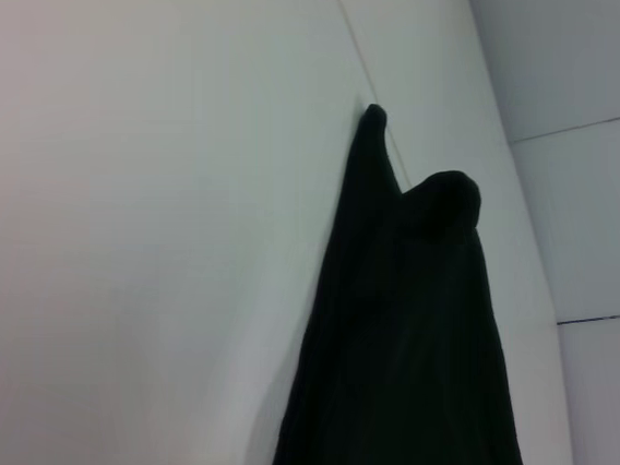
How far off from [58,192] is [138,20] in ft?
0.21

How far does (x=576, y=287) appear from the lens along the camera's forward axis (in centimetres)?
116.3

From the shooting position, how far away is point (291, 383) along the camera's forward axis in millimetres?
228

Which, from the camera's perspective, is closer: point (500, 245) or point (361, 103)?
point (361, 103)

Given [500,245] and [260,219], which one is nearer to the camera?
[260,219]

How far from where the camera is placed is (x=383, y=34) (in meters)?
0.44

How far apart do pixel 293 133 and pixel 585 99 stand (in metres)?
0.81

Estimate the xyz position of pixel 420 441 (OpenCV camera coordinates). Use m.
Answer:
(0.050, 0.094, 0.303)

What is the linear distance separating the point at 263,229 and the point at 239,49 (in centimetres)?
6.6

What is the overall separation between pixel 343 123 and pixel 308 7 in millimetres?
58

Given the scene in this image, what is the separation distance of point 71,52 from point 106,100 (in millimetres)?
14

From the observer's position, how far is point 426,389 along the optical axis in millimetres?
319

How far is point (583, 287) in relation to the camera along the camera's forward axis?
116.0 cm

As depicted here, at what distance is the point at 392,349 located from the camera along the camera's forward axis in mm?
280

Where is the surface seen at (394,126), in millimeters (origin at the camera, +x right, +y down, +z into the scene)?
(54, -68, 426)

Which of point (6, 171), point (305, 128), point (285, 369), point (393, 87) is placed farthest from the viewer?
point (393, 87)

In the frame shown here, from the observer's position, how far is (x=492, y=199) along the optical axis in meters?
0.77

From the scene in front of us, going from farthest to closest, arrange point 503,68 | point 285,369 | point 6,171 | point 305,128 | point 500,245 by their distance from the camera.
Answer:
1. point 503,68
2. point 500,245
3. point 305,128
4. point 285,369
5. point 6,171

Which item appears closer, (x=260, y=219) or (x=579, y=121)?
(x=260, y=219)

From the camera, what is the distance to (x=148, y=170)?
17.4 centimetres

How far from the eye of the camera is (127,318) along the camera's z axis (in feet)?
0.51

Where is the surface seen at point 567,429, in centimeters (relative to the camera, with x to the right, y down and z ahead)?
(38.1, 29.3, 101.1)

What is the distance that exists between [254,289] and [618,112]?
35.19 inches
